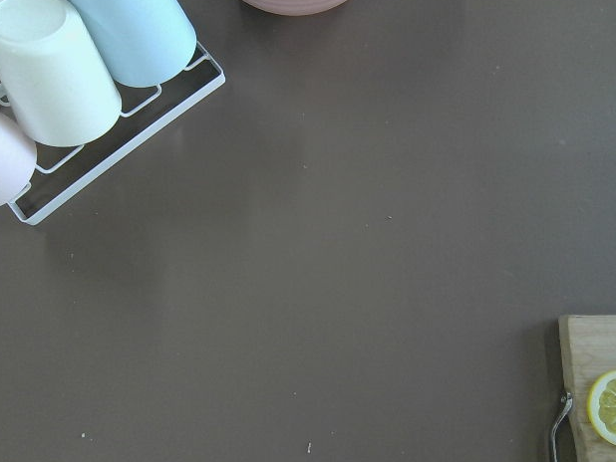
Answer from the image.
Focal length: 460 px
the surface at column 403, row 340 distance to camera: 39.6 centimeters
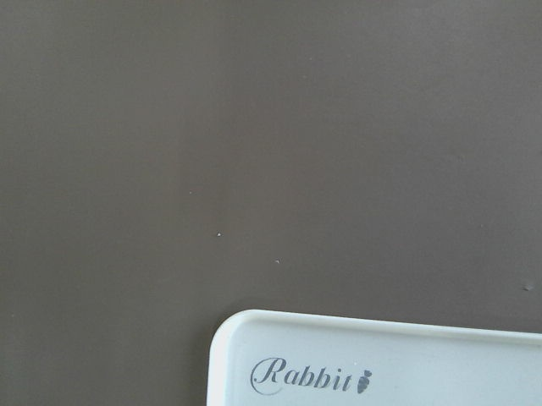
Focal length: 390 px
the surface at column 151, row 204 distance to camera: 33.0 centimeters
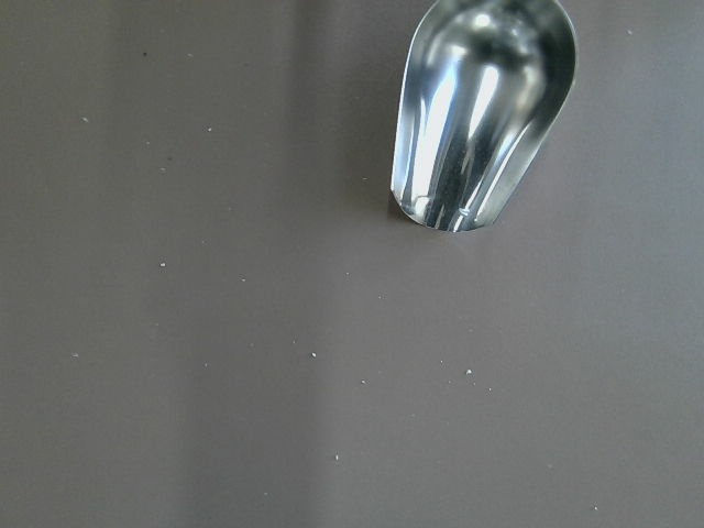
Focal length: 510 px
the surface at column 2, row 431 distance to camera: 34.5 centimeters
